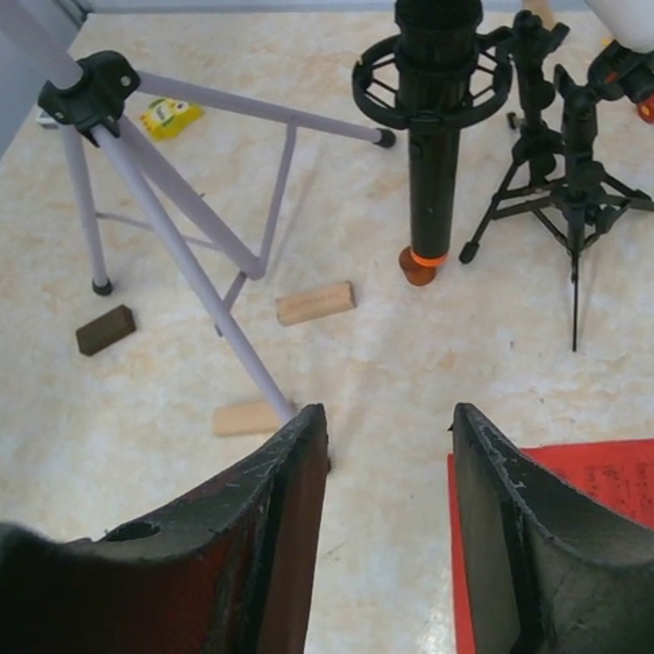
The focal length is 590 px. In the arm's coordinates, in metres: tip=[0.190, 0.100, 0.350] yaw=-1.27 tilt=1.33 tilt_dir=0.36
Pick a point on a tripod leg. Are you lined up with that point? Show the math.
Tripod leg: pixel (117, 150)
Going straight down, the gripper lands at: (505, 549)
Offset right in the picture ≈ -0.201 m
Offset up in the picture ≈ 0.214 m
Picture right, in the arm's axes = (cos(yaw), sin(yaw)) = (cos(-1.27), sin(-1.27)) = (0.296, -0.955)
Picture up, in the arm's axes = (-sin(yaw), cos(yaw)) = (0.955, 0.296)
Move = offset right × picture right + offset up × picture up = -0.201 × (0.296, -0.955) + 0.214 × (0.955, 0.296) = (0.145, 0.255) m
Target = tip + move = (0.190, 0.100) + (0.145, 0.255) = (0.335, 0.355) m
Length of the move = √(0.145² + 0.255²) = 0.293 m
Lined up (within 0.02 m)? 0.293 ≥ 0.02, so no
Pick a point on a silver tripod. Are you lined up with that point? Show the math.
Silver tripod: pixel (89, 81)
Going straight down, the gripper lands at: (505, 549)
Offset right in the picture ≈ -0.204 m
Offset up in the picture ≈ 0.242 m
Picture right, in the arm's axes = (cos(yaw), sin(yaw)) = (cos(-1.27), sin(-1.27)) = (0.296, -0.955)
Picture up, in the arm's axes = (-sin(yaw), cos(yaw)) = (0.955, 0.296)
Move = offset right × picture right + offset up × picture up = -0.204 × (0.296, -0.955) + 0.242 × (0.955, 0.296) = (0.171, 0.266) m
Target = tip + move = (0.190, 0.100) + (0.171, 0.266) = (0.361, 0.366) m
Length of the move = √(0.171² + 0.266²) = 0.316 m
Lined up (within 0.02 m)? 0.316 ≥ 0.02, so no
